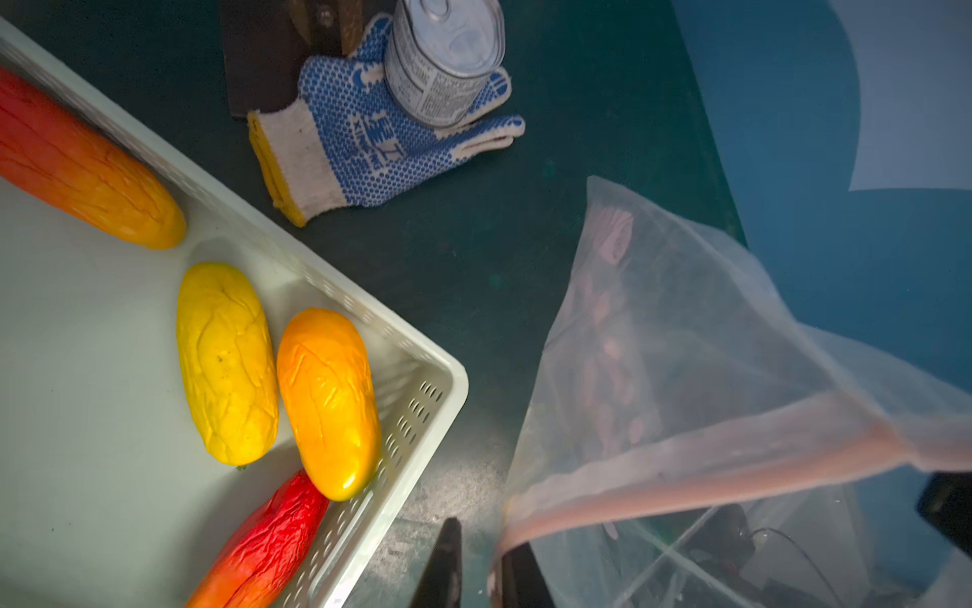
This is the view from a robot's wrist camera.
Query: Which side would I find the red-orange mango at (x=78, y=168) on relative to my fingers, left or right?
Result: left
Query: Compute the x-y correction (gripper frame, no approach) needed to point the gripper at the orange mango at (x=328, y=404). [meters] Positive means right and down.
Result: [-0.093, +0.045]
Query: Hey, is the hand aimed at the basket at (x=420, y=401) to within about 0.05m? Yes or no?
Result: No.
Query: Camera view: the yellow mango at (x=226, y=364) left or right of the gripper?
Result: left
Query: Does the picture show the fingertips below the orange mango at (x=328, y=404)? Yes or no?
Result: Yes.
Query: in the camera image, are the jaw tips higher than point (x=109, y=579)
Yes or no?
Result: Yes.
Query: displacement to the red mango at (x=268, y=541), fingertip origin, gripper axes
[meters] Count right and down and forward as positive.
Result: [-0.128, +0.112, +0.068]
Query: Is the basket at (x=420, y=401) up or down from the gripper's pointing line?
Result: down
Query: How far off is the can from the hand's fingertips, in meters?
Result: 0.248
